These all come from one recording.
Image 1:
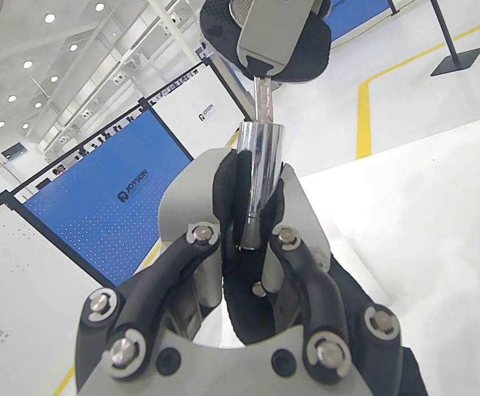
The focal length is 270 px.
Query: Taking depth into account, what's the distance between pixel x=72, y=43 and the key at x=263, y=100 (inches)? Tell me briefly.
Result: About 273.7 inches apart.
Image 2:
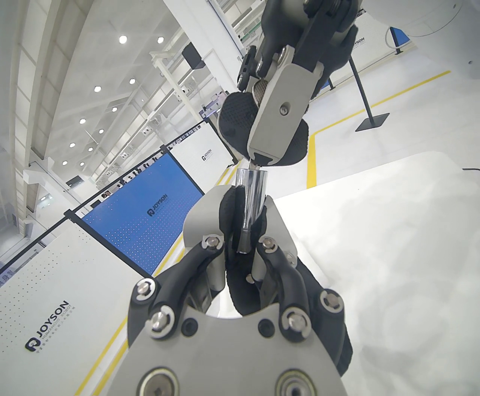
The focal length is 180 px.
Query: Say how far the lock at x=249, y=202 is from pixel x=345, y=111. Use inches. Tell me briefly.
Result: approx 137.8 inches
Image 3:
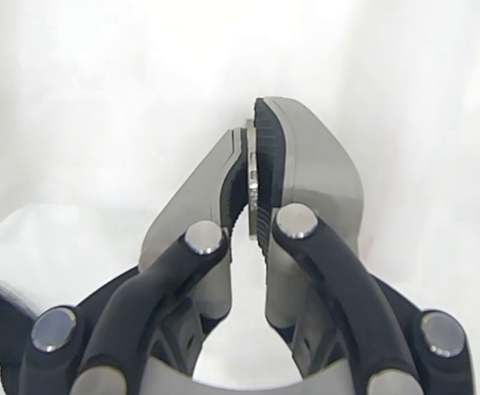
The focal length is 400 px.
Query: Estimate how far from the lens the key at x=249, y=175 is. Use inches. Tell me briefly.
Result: It's about 4.5 inches away.
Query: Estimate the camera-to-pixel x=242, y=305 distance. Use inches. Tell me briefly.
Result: 9.8 inches from the camera.
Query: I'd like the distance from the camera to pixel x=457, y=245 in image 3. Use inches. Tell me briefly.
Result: Roughly 9.0 inches from the viewpoint.
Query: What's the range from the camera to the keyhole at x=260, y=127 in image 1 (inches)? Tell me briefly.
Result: Somewhere near 3.9 inches.
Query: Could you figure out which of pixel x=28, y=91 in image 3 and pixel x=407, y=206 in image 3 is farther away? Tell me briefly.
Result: Looks like pixel x=407, y=206 in image 3.
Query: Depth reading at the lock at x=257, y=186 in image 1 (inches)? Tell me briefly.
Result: Looks like 4.0 inches.
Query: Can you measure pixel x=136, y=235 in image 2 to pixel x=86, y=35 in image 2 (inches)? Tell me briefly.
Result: They're about 159.8 inches apart.
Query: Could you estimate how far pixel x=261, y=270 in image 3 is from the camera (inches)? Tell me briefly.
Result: The depth is 9.3 inches.
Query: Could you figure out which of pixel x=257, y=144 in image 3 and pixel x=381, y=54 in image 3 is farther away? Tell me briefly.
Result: Farther: pixel x=381, y=54 in image 3
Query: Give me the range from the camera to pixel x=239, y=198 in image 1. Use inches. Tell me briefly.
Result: Its depth is about 4.1 inches.
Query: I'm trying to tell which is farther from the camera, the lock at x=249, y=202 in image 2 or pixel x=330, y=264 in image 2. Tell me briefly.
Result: It would be pixel x=330, y=264 in image 2.
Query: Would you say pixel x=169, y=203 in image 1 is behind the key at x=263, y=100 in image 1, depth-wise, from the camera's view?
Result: No
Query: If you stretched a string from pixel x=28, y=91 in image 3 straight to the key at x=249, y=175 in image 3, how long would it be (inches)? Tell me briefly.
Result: roughly 4.8 inches
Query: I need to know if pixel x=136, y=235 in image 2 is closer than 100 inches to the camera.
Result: Yes
